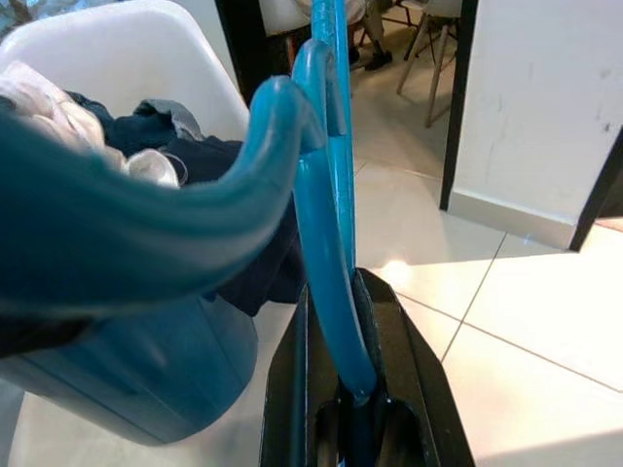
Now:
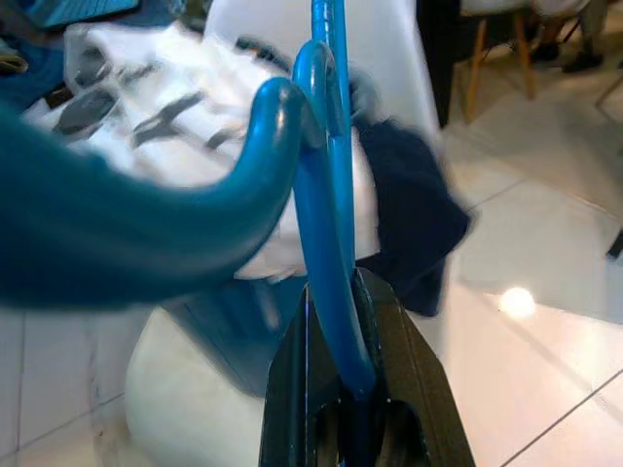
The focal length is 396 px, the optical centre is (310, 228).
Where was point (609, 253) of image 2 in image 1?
[441, 208]
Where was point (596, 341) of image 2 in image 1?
[452, 280]
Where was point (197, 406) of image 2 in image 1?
out of view
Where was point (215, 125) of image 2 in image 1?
hidden
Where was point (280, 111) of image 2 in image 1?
moved
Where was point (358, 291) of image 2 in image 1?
on the gripper
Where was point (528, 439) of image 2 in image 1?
hidden
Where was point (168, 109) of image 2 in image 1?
out of view
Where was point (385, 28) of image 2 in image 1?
[194, 56]
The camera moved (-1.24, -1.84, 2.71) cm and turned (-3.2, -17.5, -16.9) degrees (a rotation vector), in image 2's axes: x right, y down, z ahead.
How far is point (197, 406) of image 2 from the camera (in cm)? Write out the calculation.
In image 1: out of view, so can't triangulate
Depth by eye ~ 50.6 cm
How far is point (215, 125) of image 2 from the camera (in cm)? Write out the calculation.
In image 1: hidden, so can't triangulate
Depth by eye ~ 25.2 cm
